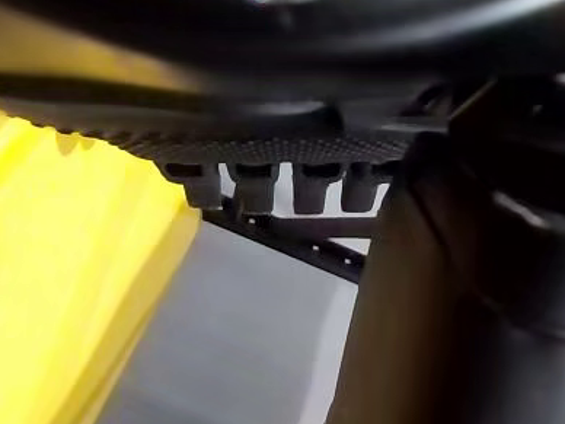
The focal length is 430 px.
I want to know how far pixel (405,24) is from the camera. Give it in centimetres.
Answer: Around 4.4 centimetres.
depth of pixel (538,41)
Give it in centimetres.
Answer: 4.7 centimetres.
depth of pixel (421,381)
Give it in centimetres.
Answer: About 4.9 centimetres.
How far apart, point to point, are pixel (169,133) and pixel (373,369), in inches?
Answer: Estimated: 1.8 inches.
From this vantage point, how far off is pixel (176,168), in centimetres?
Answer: Estimated at 10.8 centimetres.
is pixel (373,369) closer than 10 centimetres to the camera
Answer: Yes
